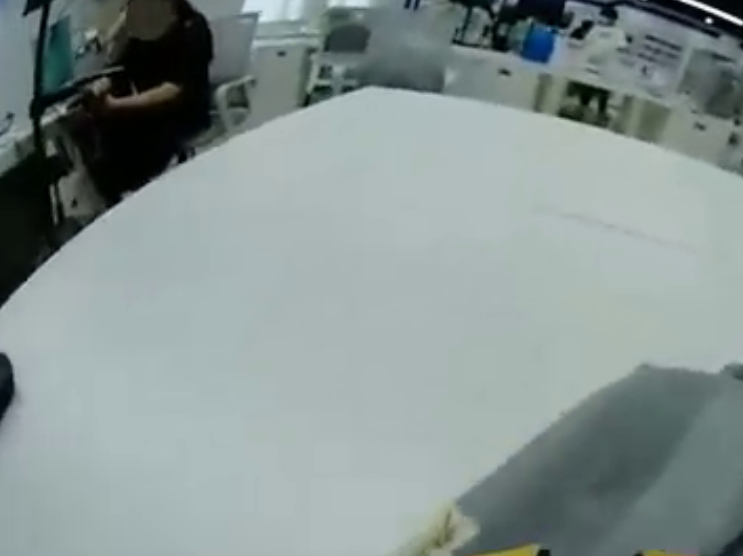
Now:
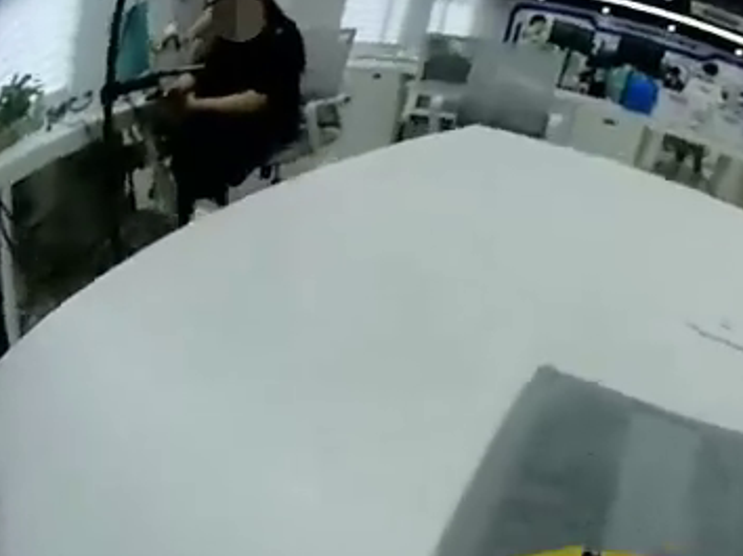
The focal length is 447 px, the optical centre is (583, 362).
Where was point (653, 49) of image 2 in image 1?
[555, 0]
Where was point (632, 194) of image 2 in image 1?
[501, 126]
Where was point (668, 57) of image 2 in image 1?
[569, 6]
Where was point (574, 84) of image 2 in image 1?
[475, 41]
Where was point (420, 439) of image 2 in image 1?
[308, 273]
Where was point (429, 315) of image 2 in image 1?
[319, 213]
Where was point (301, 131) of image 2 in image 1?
[212, 116]
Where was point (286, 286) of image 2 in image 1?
[221, 211]
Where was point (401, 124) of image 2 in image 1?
[306, 96]
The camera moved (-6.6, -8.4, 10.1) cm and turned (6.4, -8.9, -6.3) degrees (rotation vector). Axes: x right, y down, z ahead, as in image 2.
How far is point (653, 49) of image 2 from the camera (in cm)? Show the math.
Match in image 1: (555, 0)
Lens distortion: too large to triangulate
Estimated depth ≈ 441.6 cm
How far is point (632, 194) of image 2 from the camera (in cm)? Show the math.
Match in image 1: (501, 126)
Lens distortion: too large to triangulate
Estimated depth ≈ 66.4 cm
